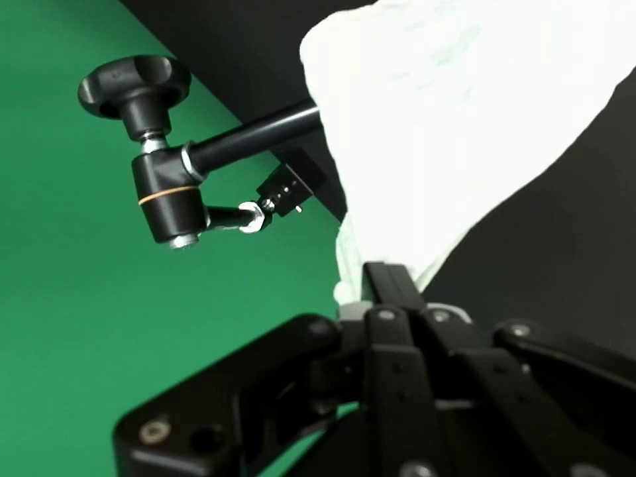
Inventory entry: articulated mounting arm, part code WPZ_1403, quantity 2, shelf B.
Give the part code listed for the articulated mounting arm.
WPZ_1403
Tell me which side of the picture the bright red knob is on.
The knob is black, not red, and it is on the left side.
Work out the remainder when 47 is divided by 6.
5
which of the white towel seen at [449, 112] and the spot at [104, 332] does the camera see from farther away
spot at [104, 332]
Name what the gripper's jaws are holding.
a white cloth
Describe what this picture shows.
A black gripper pinches a white cloth near a black jointed arm with a knob, over a green and black background.
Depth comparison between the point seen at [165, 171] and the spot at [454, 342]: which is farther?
point seen at [165, 171]
